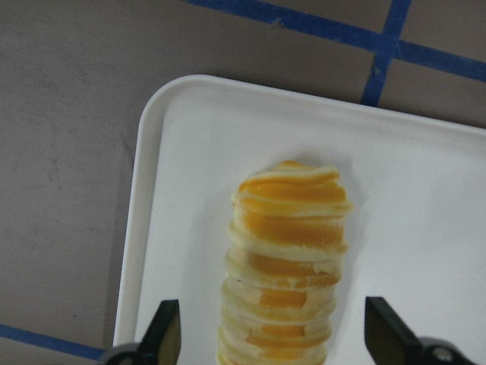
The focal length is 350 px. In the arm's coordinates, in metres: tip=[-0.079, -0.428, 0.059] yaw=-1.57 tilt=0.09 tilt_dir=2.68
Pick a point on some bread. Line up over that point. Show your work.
Bread: pixel (286, 251)
Where the gripper would land: (270, 292)
Error right in the picture ≈ 0.008 m
Error up in the picture ≈ 0.022 m
Picture right, in the arm's axes = (cos(yaw), sin(yaw)) = (cos(-1.57), sin(-1.57)) = (0.001, -1.000)
Picture up, in the arm's axes = (-sin(yaw), cos(yaw)) = (1.000, 0.001)
Move = error right × picture right + error up × picture up = 0.008 × (0.001, -1.000) + 0.022 × (1.000, 0.001) = (0.022, -0.008) m
Goal = tip + move = (-0.079, -0.428) + (0.022, -0.008) = (-0.057, -0.436) m
Length of the move = √(0.022² + (-0.008)²) = 0.023 m
Lined up before the move (within 0.02 m)? 0.023 ≥ 0.02, so no
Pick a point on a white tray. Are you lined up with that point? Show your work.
White tray: pixel (425, 227)
Where the gripper would land: (270, 292)
Error right in the picture ≈ 0.095 m
Error up in the picture ≈ 0.021 m
Picture right, in the arm's axes = (cos(yaw), sin(yaw)) = (cos(-1.57), sin(-1.57)) = (0.001, -1.000)
Picture up, in the arm's axes = (-sin(yaw), cos(yaw)) = (1.000, 0.001)
Move = error right × picture right + error up × picture up = 0.095 × (0.001, -1.000) + 0.021 × (1.000, 0.001) = (0.021, -0.095) m
Goal = tip + move = (-0.079, -0.428) + (0.021, -0.095) = (-0.058, -0.523) m
Length of the move = √(0.021² + (-0.095)²) = 0.097 m
Lined up (within 0.02 m)? 0.097 ≥ 0.02, so no
